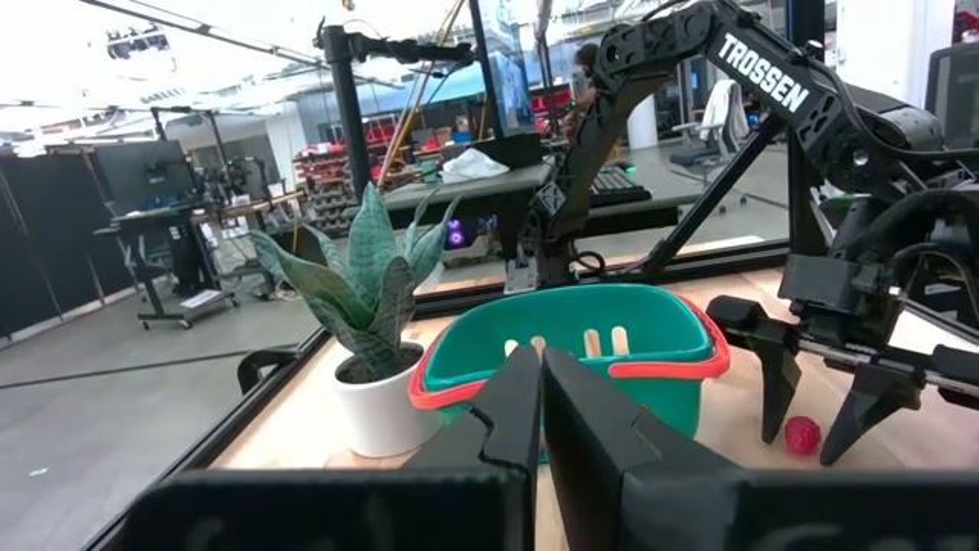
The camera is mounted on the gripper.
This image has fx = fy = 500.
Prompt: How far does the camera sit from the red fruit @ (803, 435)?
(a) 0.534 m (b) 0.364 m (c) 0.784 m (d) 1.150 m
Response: b

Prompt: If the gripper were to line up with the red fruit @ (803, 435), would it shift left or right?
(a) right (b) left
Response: a

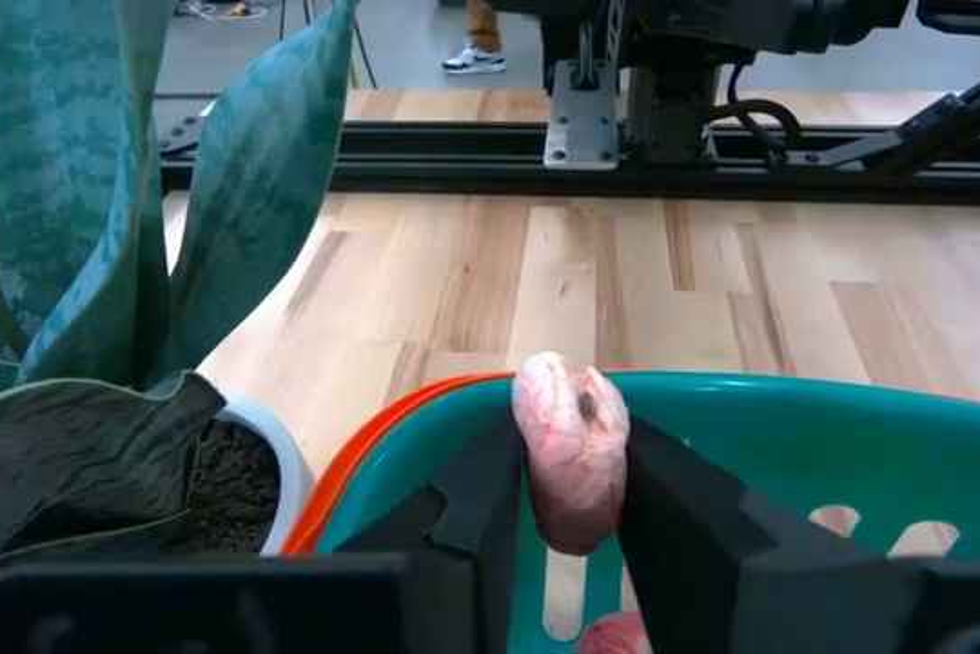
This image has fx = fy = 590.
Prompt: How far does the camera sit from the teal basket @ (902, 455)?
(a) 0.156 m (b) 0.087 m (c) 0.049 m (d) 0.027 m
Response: a

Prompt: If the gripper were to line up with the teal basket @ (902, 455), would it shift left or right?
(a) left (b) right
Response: b

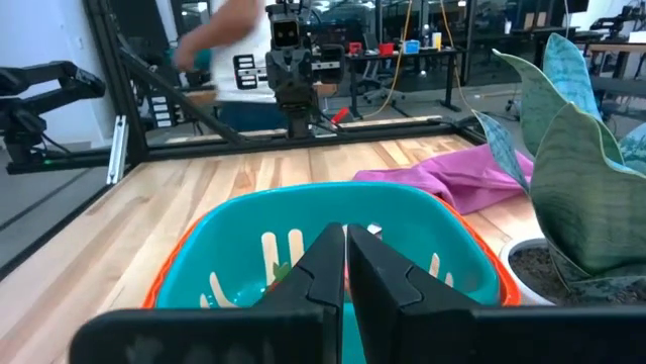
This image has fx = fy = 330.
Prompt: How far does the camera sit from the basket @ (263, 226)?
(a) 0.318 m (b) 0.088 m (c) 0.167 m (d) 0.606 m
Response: a

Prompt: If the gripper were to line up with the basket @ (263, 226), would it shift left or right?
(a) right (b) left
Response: b

